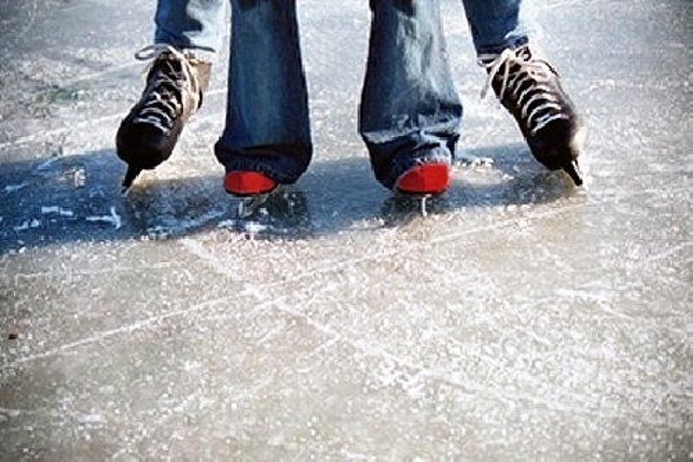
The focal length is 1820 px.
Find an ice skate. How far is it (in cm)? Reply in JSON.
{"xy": [161, 108], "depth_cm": 344.7}
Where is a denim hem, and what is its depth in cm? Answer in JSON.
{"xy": [268, 161], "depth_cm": 337.2}
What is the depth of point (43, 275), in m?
3.166
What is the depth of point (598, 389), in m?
2.806
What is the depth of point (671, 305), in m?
2.992
